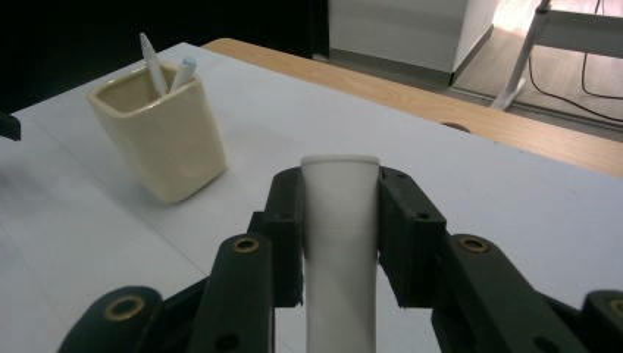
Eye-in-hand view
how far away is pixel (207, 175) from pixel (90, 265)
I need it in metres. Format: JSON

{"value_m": 0.126}

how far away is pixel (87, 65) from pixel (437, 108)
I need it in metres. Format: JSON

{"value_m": 1.152}

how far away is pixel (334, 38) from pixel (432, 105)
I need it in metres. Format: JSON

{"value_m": 1.619}

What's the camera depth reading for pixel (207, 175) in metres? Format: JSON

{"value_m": 0.321}

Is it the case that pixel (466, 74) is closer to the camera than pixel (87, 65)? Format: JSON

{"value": false}

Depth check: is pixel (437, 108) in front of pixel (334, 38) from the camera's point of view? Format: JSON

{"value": true}

